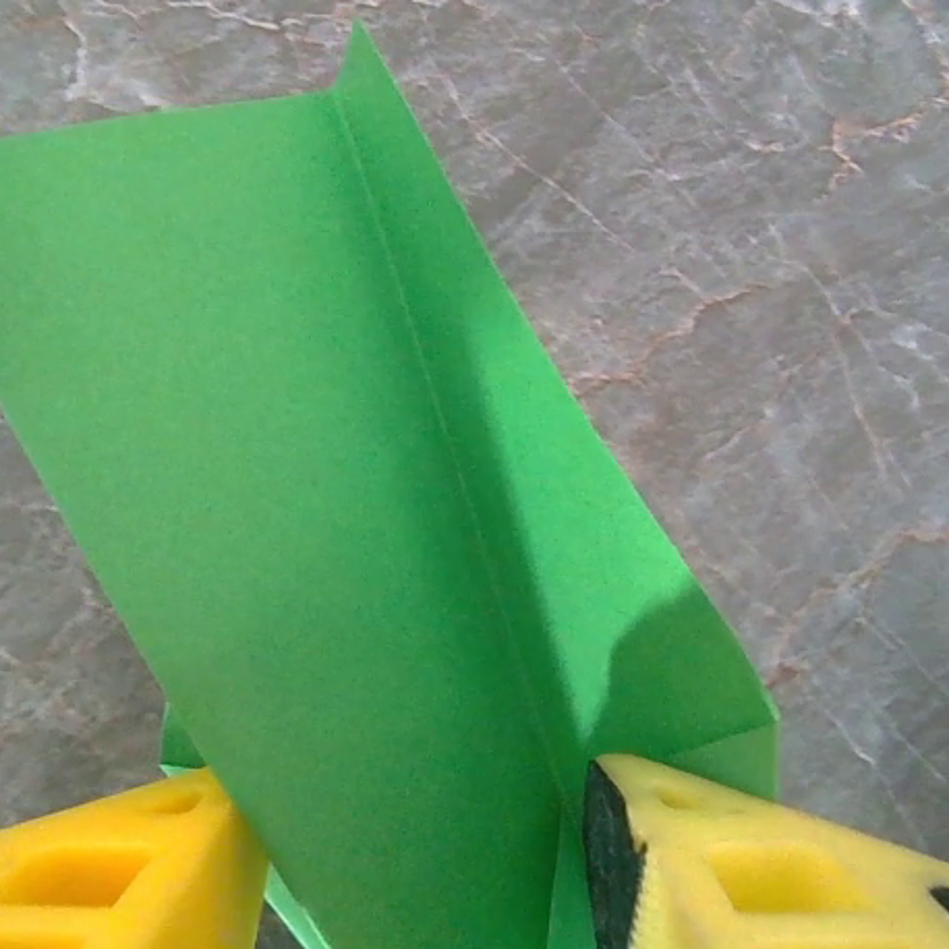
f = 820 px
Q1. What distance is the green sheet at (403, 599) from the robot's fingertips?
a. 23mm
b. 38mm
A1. a

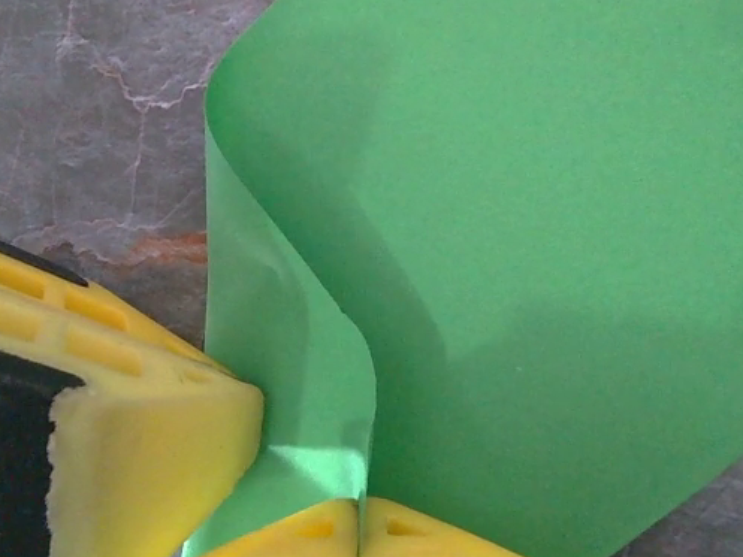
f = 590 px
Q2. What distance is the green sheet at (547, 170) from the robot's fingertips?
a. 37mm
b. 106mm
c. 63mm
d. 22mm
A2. c

